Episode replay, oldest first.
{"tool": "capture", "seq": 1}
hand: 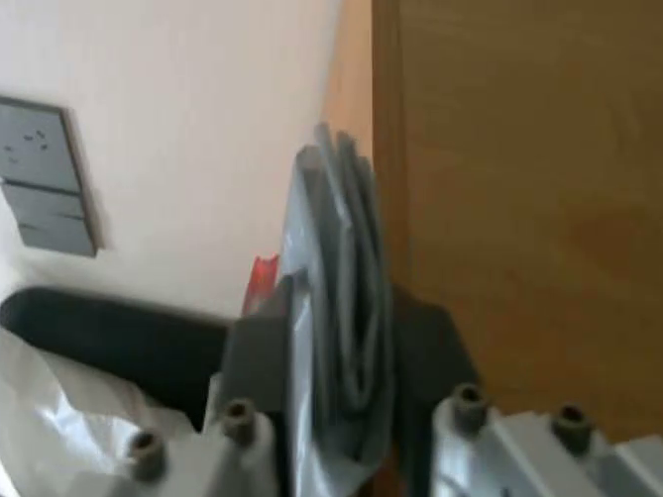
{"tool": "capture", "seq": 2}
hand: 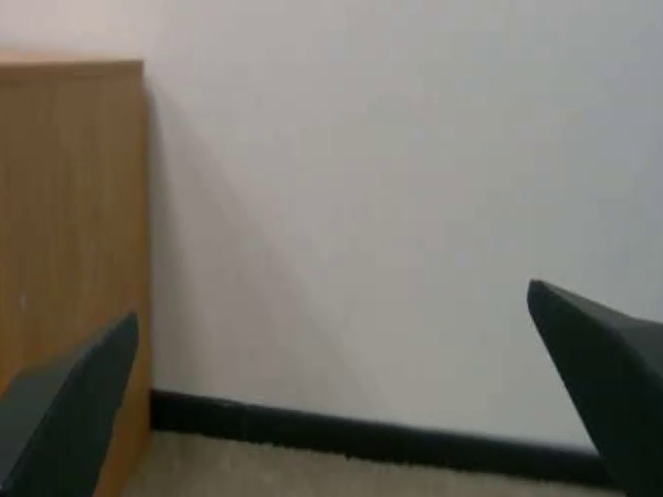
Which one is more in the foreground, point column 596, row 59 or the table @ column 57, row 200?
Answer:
The table @ column 57, row 200.
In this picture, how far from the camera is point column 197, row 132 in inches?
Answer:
26.8 in.
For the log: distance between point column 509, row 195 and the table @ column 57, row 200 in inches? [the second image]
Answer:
22.3 in.
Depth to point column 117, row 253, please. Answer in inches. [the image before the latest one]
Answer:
22.7 in.
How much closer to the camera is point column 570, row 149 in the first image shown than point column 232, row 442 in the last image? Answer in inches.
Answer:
22.7 in.
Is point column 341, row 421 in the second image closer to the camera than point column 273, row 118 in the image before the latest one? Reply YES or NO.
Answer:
NO.
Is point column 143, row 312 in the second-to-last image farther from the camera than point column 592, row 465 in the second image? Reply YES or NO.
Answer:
NO.
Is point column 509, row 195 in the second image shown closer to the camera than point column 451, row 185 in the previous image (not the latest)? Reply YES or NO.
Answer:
NO.
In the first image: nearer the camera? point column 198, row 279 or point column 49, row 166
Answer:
Point column 49, row 166.
